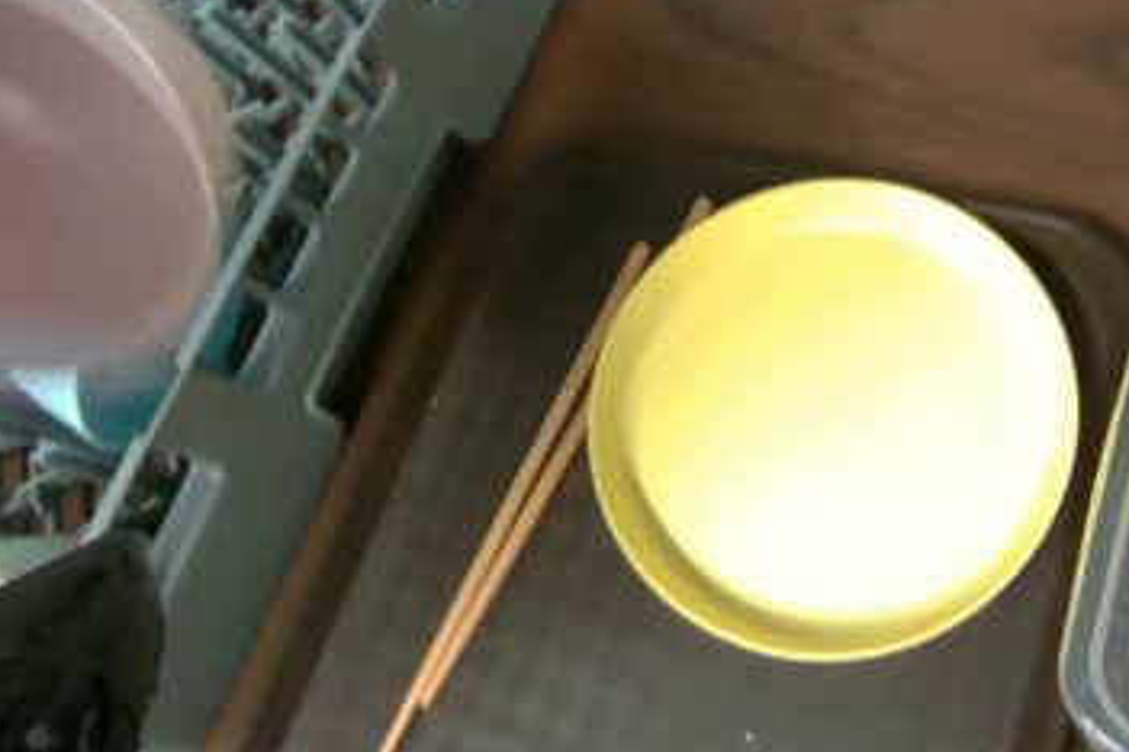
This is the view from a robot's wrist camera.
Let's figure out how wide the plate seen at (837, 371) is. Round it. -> approximately 18 centimeters
